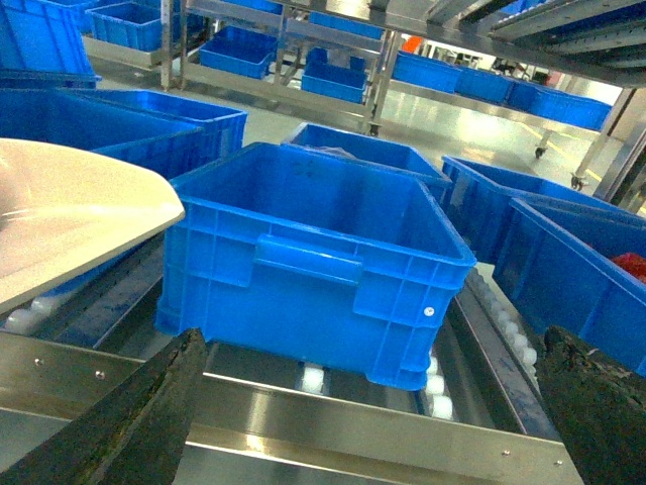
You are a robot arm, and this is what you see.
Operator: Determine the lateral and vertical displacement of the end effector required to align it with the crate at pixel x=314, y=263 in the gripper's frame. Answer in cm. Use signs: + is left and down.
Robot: [2.6, 12.6]
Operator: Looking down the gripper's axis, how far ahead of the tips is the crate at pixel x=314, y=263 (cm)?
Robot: 23.7
